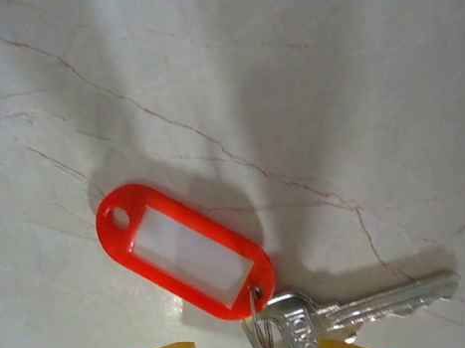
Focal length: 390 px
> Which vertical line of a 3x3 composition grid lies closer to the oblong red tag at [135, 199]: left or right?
left
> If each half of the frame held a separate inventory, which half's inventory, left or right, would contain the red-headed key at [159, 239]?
left
